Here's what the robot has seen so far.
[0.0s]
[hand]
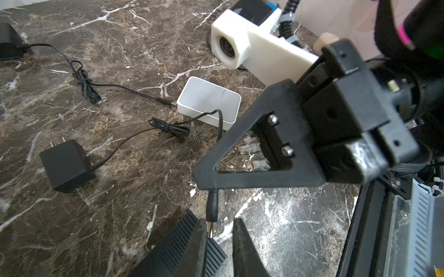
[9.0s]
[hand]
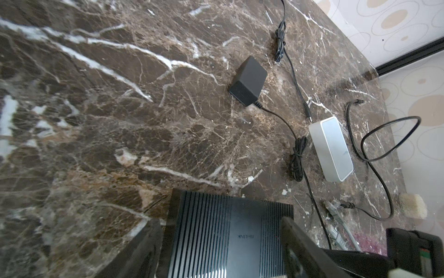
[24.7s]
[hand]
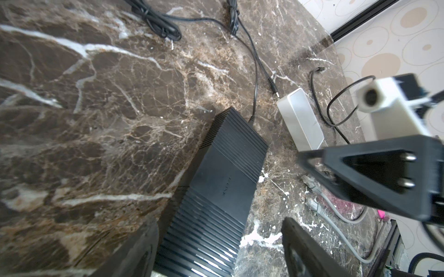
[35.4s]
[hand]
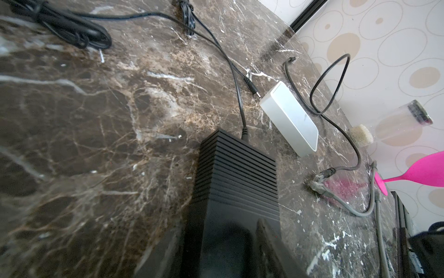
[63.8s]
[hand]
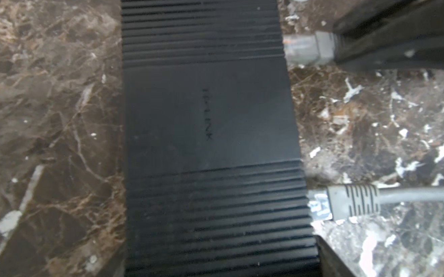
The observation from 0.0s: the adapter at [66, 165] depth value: 0.184 m
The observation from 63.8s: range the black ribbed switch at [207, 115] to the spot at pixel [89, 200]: 0.066 m
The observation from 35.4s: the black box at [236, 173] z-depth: 0.110 m
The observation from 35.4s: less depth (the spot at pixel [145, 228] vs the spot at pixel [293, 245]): The spot at pixel [145, 228]
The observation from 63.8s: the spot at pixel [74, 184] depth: 0.103 m
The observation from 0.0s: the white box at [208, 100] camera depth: 0.273 m
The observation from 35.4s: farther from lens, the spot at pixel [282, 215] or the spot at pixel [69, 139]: The spot at pixel [282, 215]
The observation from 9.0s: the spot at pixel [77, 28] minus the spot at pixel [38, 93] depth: 0.020 m
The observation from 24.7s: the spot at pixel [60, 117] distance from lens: 0.105 m
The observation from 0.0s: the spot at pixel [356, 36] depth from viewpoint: 0.497 m
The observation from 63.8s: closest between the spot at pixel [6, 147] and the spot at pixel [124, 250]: The spot at pixel [124, 250]
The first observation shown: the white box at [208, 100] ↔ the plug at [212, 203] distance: 0.187 m
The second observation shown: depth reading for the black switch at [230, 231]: 0.139 m
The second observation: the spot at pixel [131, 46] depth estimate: 0.153 m
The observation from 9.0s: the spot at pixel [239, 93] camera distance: 0.198 m
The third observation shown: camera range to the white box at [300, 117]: 0.261 m
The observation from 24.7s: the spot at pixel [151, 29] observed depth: 0.160 m
